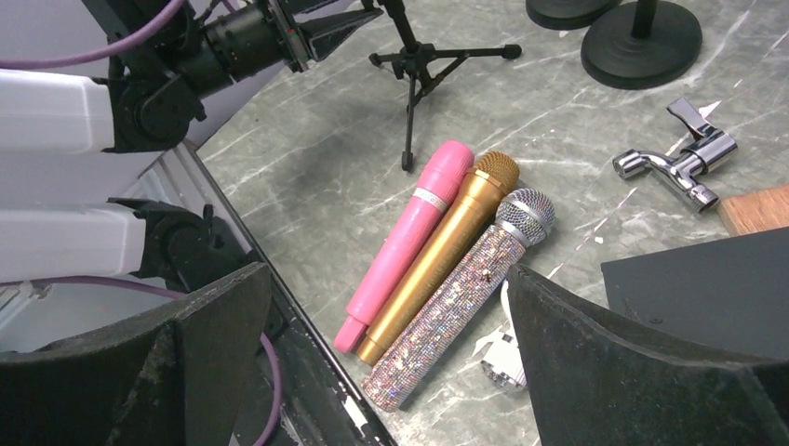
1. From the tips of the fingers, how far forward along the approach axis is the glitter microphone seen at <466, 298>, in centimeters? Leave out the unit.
8.9
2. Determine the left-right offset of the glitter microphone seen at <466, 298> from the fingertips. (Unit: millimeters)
right by 60
